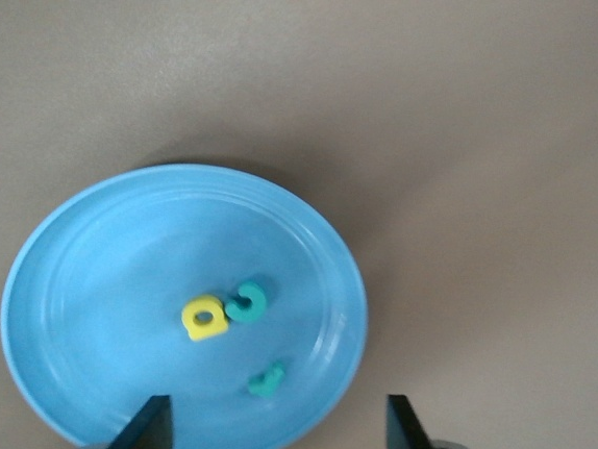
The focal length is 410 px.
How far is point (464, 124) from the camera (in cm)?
24.3
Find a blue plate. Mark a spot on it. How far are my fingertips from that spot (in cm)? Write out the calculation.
Where the fingertips would meet: pixel (280, 407), depth ≈ 16.4 cm
Blue plate: pixel (104, 276), depth ≈ 22.4 cm
Ahead = object depth - fingertip depth = 22.4 - 16.4 = 6.0 cm
Right of the fingertips ≈ -10.2 cm
Down from the fingertips ≈ -5.0 cm
Straight-line distance = √(ahead² + right² + down²) = √(6.0² + (-10.2)² + (-5.0)²) = 12.8 cm
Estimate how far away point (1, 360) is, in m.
0.23
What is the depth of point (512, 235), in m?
0.28
